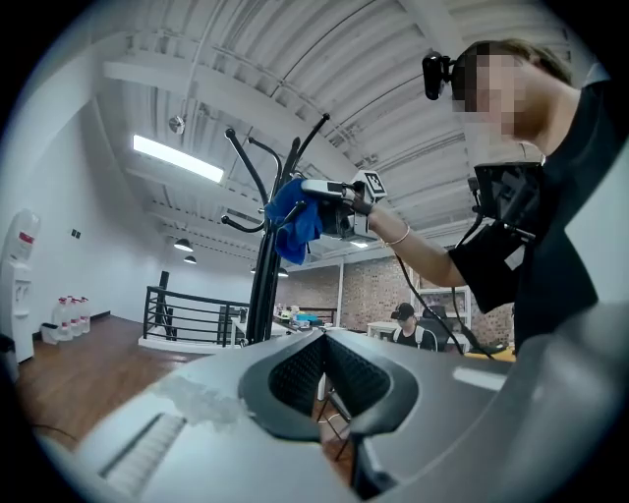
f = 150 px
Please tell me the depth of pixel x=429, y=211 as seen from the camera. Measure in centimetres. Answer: It's roughly 255.7 centimetres from the lens.
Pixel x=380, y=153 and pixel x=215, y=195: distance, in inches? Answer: 109.4 inches
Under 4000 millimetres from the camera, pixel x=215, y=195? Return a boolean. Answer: True
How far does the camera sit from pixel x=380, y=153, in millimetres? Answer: It's roughly 1602 millimetres from the lens.
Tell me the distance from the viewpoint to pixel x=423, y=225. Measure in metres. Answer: The camera is 3.089 metres from pixel x=423, y=225.
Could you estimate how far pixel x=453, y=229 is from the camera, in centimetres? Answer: Close to 232.8 centimetres.
